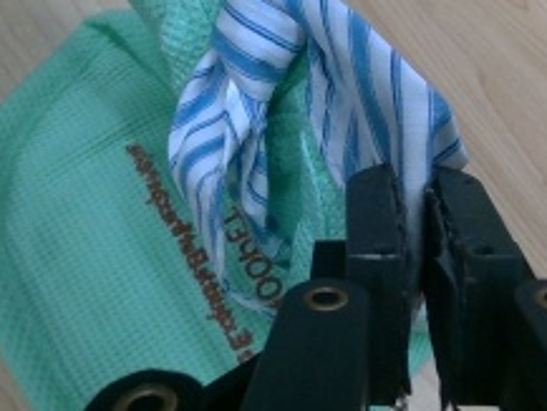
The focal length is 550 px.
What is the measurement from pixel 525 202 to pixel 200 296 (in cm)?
13.4

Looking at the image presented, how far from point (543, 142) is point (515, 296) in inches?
7.41

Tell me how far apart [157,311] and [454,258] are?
0.139m

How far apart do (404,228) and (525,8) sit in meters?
0.225

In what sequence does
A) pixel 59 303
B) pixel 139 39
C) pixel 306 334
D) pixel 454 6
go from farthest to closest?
pixel 454 6 → pixel 139 39 → pixel 59 303 → pixel 306 334

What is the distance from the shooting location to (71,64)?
0.741 feet

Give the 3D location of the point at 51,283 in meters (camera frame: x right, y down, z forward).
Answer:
(-0.072, 0.025, 0.197)

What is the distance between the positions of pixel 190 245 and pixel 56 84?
0.275 ft

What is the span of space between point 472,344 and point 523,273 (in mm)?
11

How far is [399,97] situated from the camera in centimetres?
7.7

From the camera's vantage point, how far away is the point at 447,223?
0.076m

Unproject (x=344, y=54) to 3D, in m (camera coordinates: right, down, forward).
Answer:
(0.011, -0.024, 0.086)

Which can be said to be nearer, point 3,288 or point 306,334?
point 306,334

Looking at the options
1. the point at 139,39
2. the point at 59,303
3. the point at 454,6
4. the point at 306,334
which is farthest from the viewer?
the point at 454,6

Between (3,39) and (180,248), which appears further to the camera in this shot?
(3,39)

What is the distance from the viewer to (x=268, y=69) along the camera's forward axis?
0.100m

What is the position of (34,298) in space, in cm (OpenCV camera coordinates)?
(-7.7, 3.0, 19.5)

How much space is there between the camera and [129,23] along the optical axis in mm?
227

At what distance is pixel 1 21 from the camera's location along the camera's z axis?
0.775 feet

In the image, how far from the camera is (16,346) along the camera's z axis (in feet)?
0.625

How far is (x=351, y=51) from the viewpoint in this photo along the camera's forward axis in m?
0.084

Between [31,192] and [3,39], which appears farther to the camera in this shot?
[3,39]

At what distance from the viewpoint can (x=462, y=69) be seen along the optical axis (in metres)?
0.238
